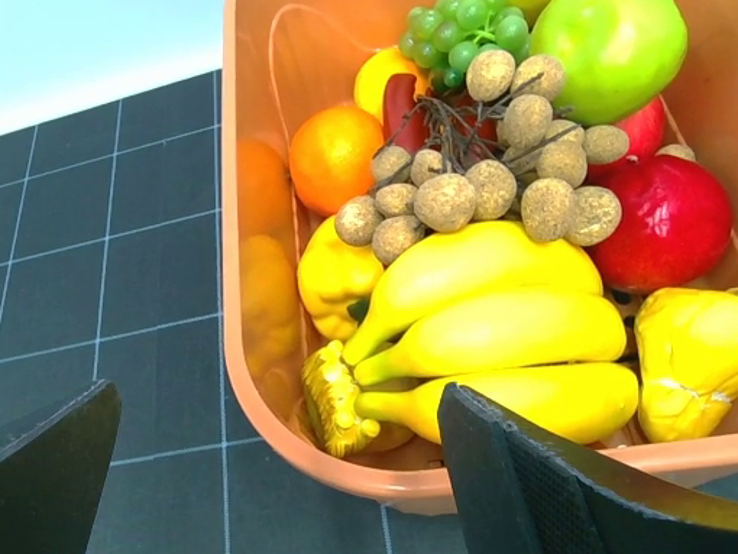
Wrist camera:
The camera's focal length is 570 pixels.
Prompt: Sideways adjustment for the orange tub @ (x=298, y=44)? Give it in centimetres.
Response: 1.1 cm right

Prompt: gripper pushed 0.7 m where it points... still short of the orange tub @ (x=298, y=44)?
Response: no

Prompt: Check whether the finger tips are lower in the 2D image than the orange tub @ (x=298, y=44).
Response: yes

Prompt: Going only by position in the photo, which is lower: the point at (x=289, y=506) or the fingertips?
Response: the point at (x=289, y=506)

